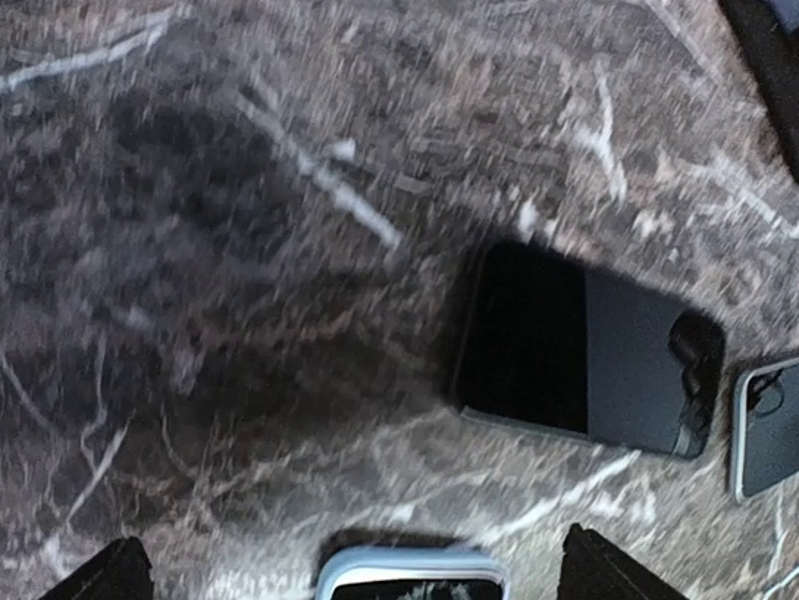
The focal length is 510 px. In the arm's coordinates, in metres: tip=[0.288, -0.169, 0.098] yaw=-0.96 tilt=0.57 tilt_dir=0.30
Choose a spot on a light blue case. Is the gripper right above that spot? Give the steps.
Light blue case: pixel (359, 565)
Where the gripper would land: (311, 481)
Error right in the image: about 0.015 m
Error up in the image: about -0.030 m
Image right, in the arm's axes = (cos(yaw), sin(yaw)) = (cos(-0.96), sin(-0.96)) = (0.574, -0.819)
Image up, in the arm's axes = (-sin(yaw), cos(yaw)) = (0.819, 0.574)
Move = error right * image right + error up * image up = 0.015 * (0.574, -0.819) + (-0.030) * (0.819, 0.574) = (-0.016, -0.030) m
New position = tip + move = (0.288, -0.169) + (-0.016, -0.030) = (0.272, -0.199) m
Length of the move = sqrt((-0.016)^2 + (-0.030)^2) = 0.034 m
Lined up (within 0.02 m)? 0.034 >= 0.02, so no
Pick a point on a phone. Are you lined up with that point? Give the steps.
Phone: pixel (384, 599)
Where the gripper would land: (311, 481)
Error right in the image: about 0.024 m
Error up in the image: about -0.045 m
Image right, in the arm's axes = (cos(yaw), sin(yaw)) = (cos(-0.96), sin(-0.96)) = (0.574, -0.819)
Image up, in the arm's axes = (-sin(yaw), cos(yaw)) = (0.819, 0.574)
Move = error right * image right + error up * image up = 0.024 * (0.574, -0.819) + (-0.045) * (0.819, 0.574) = (-0.023, -0.045) m
New position = tip + move = (0.288, -0.169) + (-0.023, -0.045) = (0.265, -0.214) m
Length of the move = sqrt((-0.023)^2 + (-0.045)^2) = 0.051 m
Lined up (within 0.02 m)? 0.051 >= 0.02, so no
